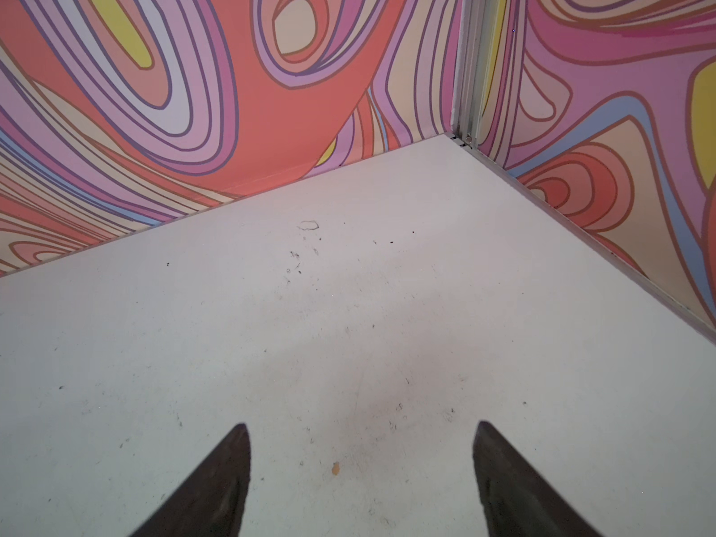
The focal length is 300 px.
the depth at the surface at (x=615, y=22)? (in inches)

11.6 inches

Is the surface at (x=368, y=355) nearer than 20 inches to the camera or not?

yes

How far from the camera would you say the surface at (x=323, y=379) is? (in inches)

10.5 inches

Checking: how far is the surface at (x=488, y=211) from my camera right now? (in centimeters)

37.8 centimeters

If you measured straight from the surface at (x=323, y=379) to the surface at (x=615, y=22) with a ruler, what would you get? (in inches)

16.8 inches

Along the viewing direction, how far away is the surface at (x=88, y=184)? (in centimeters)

42.4 centimeters

